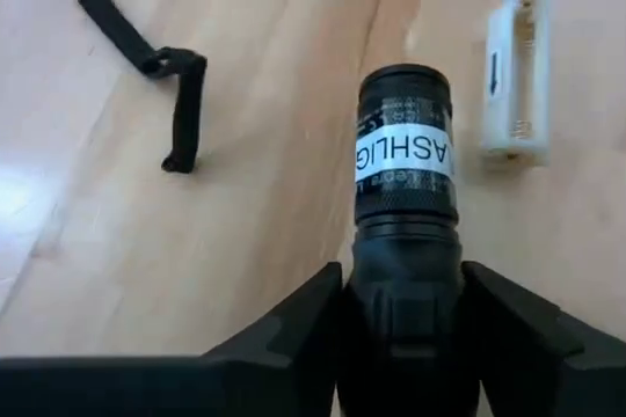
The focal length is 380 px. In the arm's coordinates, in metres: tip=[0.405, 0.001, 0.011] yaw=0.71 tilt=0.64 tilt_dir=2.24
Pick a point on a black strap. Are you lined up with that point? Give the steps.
Black strap: at (189, 102)
Spot straight below the gripper: (403, 277)
Gap right in the picture ≈ -0.069 m
Gap up in the picture ≈ 0.055 m
Picture right, in the arm's axes = (cos(yaw), sin(yaw)) = (cos(0.71), sin(0.71)) = (0.758, 0.652)
Picture up, in the arm's axes = (-sin(yaw), cos(yaw)) = (-0.652, 0.758)
Move = gap right * picture right + gap up * picture up = -0.069 * (0.758, 0.652) + 0.055 * (-0.652, 0.758) = (-0.088, -0.003) m
New position = tip + move = (0.405, 0.001) + (-0.088, -0.003) = (0.317, -0.002) m
Length of the move = sqrt((-0.088)^2 + (-0.003)^2) = 0.088 m
Lined up (within 0.02 m)? 0.088 >= 0.02, so no
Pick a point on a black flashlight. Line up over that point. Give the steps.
Black flashlight: at (404, 174)
Spot straight below the gripper: (403, 277)
Gap right in the picture ≈ -0.003 m
Gap up in the picture ≈ 0.020 m
Picture right, in the arm's axes = (cos(yaw), sin(yaw)) = (cos(0.71), sin(0.71)) = (0.758, 0.652)
Picture up, in the arm's axes = (-sin(yaw), cos(yaw)) = (-0.652, 0.758)
Move = gap right * picture right + gap up * picture up = -0.003 * (0.758, 0.652) + 0.020 * (-0.652, 0.758) = (-0.015, 0.013) m
New position = tip + move = (0.405, 0.001) + (-0.015, 0.013) = (0.390, 0.014) m
Length of the move = sqrt((-0.015)^2 + 0.013^2) = 0.01985 m
Lined up already (within 0.02 m)? 0.01985 < 0.02, so yes
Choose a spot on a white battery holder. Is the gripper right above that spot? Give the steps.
White battery holder: at (512, 81)
Spot straight below the gripper: (403, 277)
Gap right in the picture ≈ 0.038 m
Gap up in the picture ≈ 0.064 m
Picture right, in the arm's axes = (cos(yaw), sin(yaw)) = (cos(0.71), sin(0.71)) = (0.758, 0.652)
Picture up, in the arm's axes = (-sin(yaw), cos(yaw)) = (-0.652, 0.758)
Move = gap right * picture right + gap up * picture up = 0.038 * (0.758, 0.652) + 0.064 * (-0.652, 0.758) = (-0.013, 0.073) m
New position = tip + move = (0.405, 0.001) + (-0.013, 0.073) = (0.392, 0.074) m
Length of the move = sqrt((-0.013)^2 + 0.073^2) = 0.074 m
Lined up (within 0.02 m)? 0.074 >= 0.02, so no
